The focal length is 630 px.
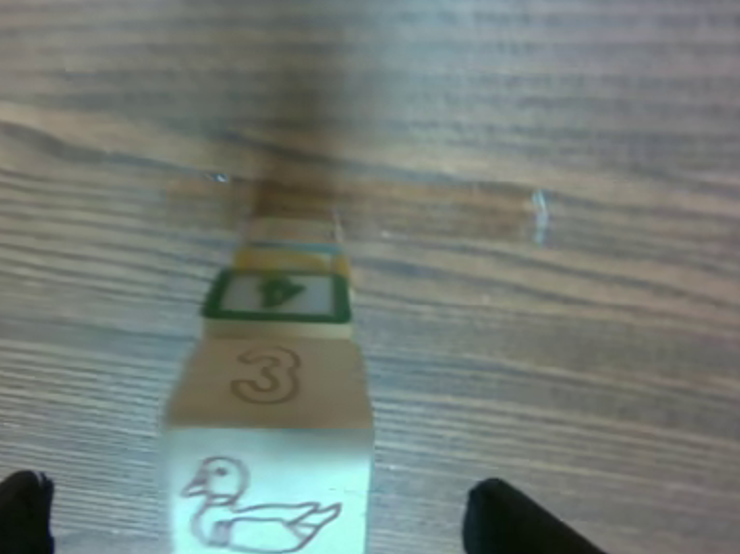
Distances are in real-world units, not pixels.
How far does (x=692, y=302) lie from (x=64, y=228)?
20.7cm

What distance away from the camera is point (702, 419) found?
0.235 m

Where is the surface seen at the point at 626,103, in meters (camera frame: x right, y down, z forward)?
(0.075, -0.052, 0.198)

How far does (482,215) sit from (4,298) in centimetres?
16.3

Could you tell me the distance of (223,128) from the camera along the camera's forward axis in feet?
0.623

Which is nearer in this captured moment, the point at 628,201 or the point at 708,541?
the point at 628,201

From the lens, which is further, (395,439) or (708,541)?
(708,541)

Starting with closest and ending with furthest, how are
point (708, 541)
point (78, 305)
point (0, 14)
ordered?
point (0, 14)
point (78, 305)
point (708, 541)

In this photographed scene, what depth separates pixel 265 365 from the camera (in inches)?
4.23

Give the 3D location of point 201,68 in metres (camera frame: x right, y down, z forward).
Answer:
(-0.051, -0.063, 0.184)

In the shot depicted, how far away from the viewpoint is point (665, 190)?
0.208m

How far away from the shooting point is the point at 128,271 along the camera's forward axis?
7.94 inches

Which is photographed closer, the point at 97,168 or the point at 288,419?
the point at 288,419

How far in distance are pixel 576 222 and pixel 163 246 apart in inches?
5.22

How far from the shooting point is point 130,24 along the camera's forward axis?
0.584ft

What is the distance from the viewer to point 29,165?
188 mm

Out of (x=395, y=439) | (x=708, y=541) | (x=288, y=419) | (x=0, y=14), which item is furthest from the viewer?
(x=708, y=541)

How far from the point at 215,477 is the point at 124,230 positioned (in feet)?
0.414

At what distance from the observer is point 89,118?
7.29 inches

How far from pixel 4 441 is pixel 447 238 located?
17.8 centimetres

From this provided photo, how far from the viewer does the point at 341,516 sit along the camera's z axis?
9.8 centimetres

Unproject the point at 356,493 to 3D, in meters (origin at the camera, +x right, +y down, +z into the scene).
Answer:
(-0.002, 0.033, 0.097)
